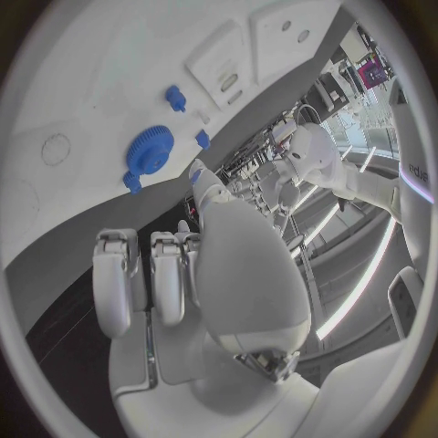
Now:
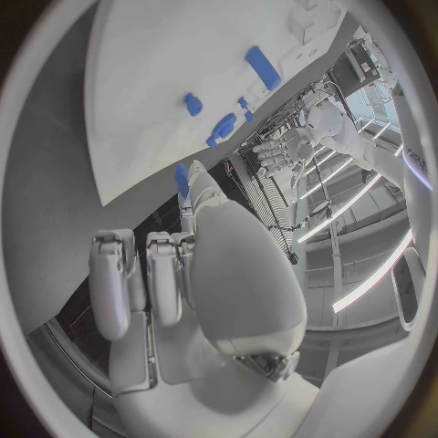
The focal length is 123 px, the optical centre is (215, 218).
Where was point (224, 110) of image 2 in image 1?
[135, 117]
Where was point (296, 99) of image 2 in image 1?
[266, 131]
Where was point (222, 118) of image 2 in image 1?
[140, 135]
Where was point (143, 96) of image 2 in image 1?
out of view
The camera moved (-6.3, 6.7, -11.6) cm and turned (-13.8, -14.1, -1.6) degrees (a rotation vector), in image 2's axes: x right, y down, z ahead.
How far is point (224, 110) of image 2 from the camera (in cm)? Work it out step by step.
In image 1: (135, 117)
Lens distortion: too large to triangulate
Estimated depth ≈ 19.0 cm
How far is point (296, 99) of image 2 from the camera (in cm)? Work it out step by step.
In image 1: (266, 131)
Lens distortion: too large to triangulate
Estimated depth ≈ 49.2 cm
